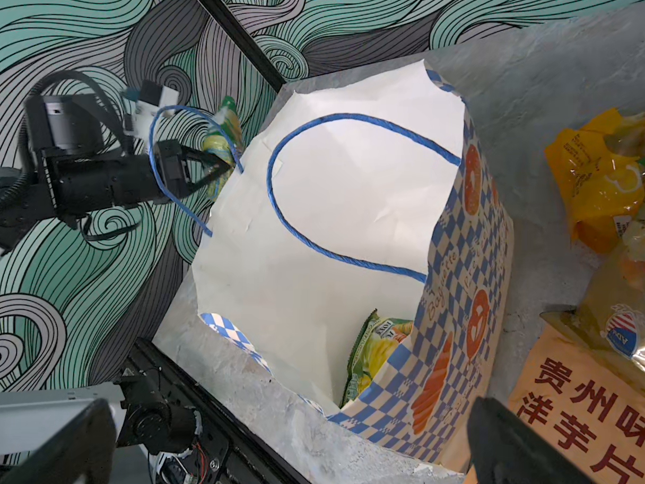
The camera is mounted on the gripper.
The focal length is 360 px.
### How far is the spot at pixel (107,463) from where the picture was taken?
9.2 centimeters

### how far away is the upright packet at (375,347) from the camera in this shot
46.0 centimeters

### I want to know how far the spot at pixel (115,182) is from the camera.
39.3 centimeters

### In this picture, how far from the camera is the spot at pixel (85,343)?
75.2 centimeters

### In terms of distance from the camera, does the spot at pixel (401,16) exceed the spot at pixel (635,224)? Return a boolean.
True

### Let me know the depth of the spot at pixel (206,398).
63.3 centimeters

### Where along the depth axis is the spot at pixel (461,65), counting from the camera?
63.7 centimeters

